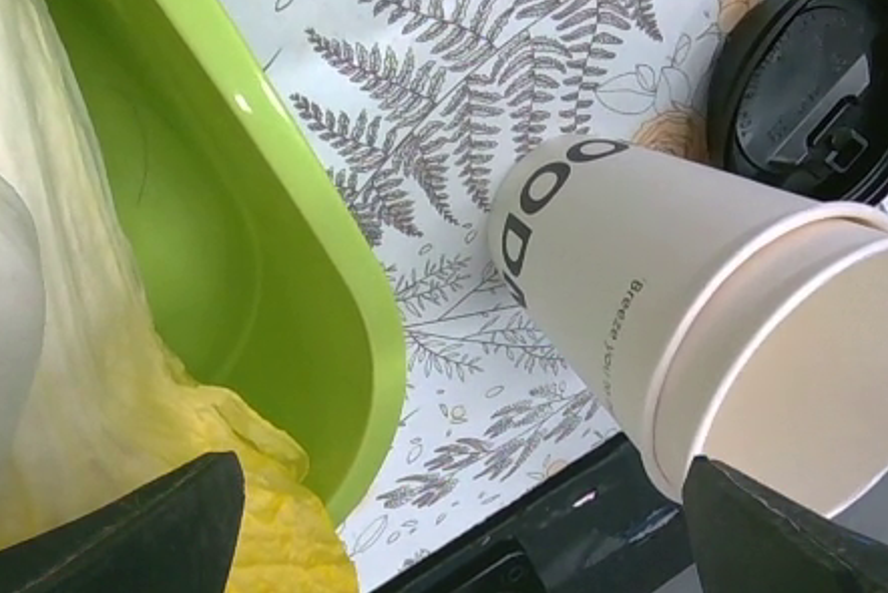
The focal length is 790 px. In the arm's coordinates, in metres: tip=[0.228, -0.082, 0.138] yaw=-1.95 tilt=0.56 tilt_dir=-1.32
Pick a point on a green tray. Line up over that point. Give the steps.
Green tray: pixel (270, 292)
Going straight down, the gripper lands at: (380, 367)
Error right in the picture ~ -0.012 m
Error up in the picture ~ -0.002 m
Picture right, in the arm's axes = (cos(yaw), sin(yaw)) = (cos(-1.95), sin(-1.95)) = (-0.370, -0.929)
Picture up, in the arm's axes = (-sin(yaw), cos(yaw)) = (0.929, -0.370)
Move = error right * picture right + error up * picture up = -0.012 * (-0.370, -0.929) + (-0.002) * (0.929, -0.370) = (0.003, 0.012) m
Target = tip + move = (0.228, -0.082) + (0.003, 0.012) = (0.231, -0.070) m
Length of the move = sqrt(0.003**2 + 0.012**2) = 0.012 m
Already lined up (within 0.02 m)? 0.012 < 0.02, so yes
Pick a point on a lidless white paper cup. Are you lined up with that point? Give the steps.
Lidless white paper cup: pixel (760, 330)
Going straight down, the gripper lands at: (380, 367)
Error right in the picture ~ 0.065 m
Error up in the picture ~ 0.018 m
Picture right, in the arm's axes = (cos(yaw), sin(yaw)) = (cos(-1.95), sin(-1.95)) = (-0.370, -0.929)
Picture up, in the arm's axes = (-sin(yaw), cos(yaw)) = (0.929, -0.370)
Move = error right * picture right + error up * picture up = 0.065 * (-0.370, -0.929) + 0.018 * (0.929, -0.370) = (-0.007, -0.067) m
Target = tip + move = (0.228, -0.082) + (-0.007, -0.067) = (0.221, -0.149) m
Length of the move = sqrt((-0.007)**2 + (-0.067)**2) = 0.067 m
Lined up (within 0.02 m)? 0.067 >= 0.02, so no
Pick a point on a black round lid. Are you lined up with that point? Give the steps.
Black round lid: pixel (828, 81)
Going straight down, the gripper lands at: (380, 367)
Error right in the picture ~ 0.197 m
Error up in the picture ~ 0.037 m
Picture right, in the arm's axes = (cos(yaw), sin(yaw)) = (cos(-1.95), sin(-1.95)) = (-0.370, -0.929)
Picture up, in the arm's axes = (-sin(yaw), cos(yaw)) = (0.929, -0.370)
Move = error right * picture right + error up * picture up = 0.197 * (-0.370, -0.929) + 0.037 * (0.929, -0.370) = (-0.039, -0.197) m
Target = tip + move = (0.228, -0.082) + (-0.039, -0.197) = (0.189, -0.279) m
Length of the move = sqrt((-0.039)**2 + (-0.197)**2) = 0.201 m
Lined up (within 0.02 m)? 0.201 >= 0.02, so no
